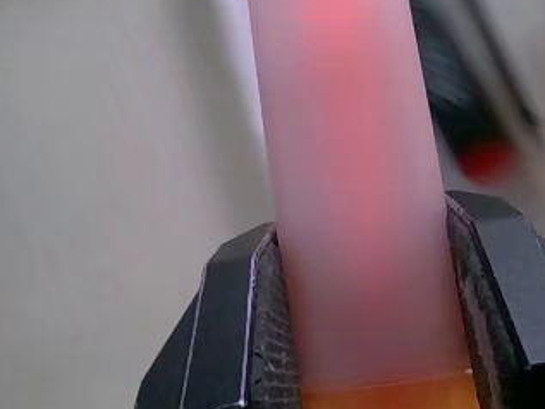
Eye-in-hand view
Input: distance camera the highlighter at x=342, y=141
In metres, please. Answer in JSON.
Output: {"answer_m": 0.093}
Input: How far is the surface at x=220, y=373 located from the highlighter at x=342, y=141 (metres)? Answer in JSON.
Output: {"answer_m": 0.039}
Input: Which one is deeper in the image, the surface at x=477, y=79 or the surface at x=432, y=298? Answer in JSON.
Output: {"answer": "surface at x=477, y=79"}
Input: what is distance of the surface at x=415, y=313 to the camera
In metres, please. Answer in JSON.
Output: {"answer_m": 0.088}
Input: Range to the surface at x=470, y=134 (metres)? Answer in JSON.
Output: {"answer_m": 0.216}
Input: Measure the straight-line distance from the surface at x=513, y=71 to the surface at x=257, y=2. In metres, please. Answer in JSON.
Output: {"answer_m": 0.153}
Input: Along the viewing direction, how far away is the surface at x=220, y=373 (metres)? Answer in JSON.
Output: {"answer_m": 0.067}
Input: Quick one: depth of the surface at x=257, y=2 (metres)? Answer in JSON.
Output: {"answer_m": 0.101}
